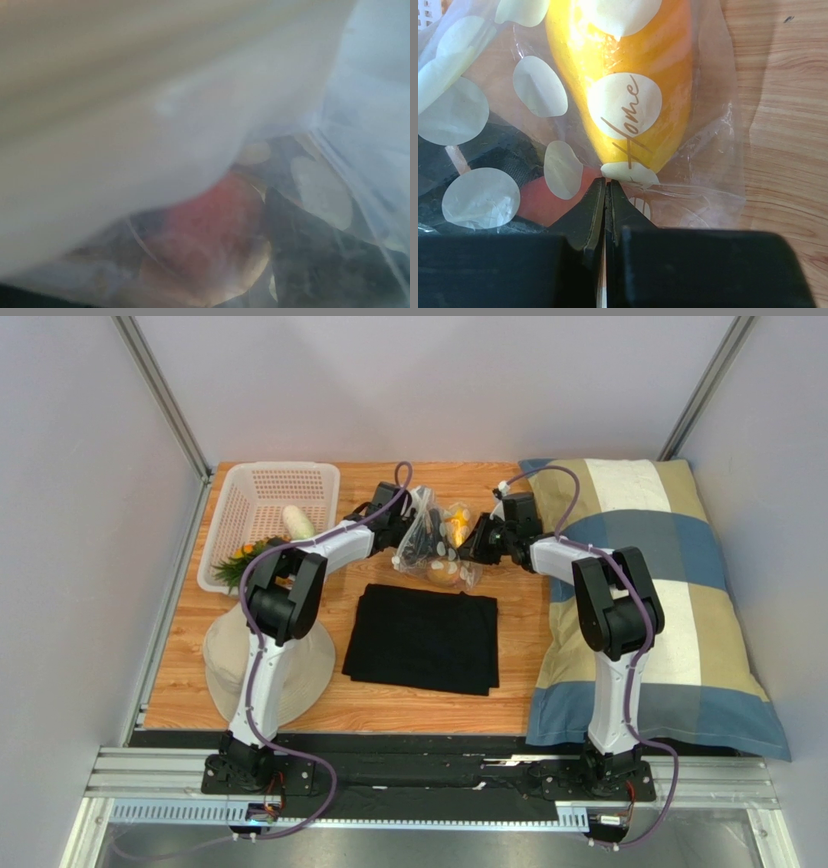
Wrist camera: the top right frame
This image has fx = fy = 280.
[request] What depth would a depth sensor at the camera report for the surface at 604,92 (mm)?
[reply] From the viewpoint of this photo, the surface at 604,92 is 110 millimetres away.
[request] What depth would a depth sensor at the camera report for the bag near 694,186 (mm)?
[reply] From the viewpoint of this photo, the bag near 694,186 is 152 millimetres away.
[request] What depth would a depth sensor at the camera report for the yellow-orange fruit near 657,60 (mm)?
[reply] From the viewpoint of this photo, the yellow-orange fruit near 657,60 is 107 millimetres away.
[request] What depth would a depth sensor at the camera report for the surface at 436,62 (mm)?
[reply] From the viewpoint of this photo, the surface at 436,62 is 125 millimetres away.
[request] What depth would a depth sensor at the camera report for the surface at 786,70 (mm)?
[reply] From the viewpoint of this photo, the surface at 786,70 is 119 millimetres away.
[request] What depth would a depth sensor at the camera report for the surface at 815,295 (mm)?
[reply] From the viewpoint of this photo, the surface at 815,295 is 128 millimetres away.
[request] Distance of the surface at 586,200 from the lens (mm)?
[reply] The camera is separated from the surface at 586,200 by 110 millimetres.
